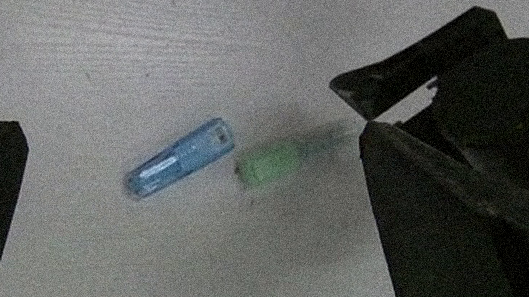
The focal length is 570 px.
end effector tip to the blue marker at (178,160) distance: 0.248 m
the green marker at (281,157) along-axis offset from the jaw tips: 0.139 m
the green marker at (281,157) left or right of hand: right
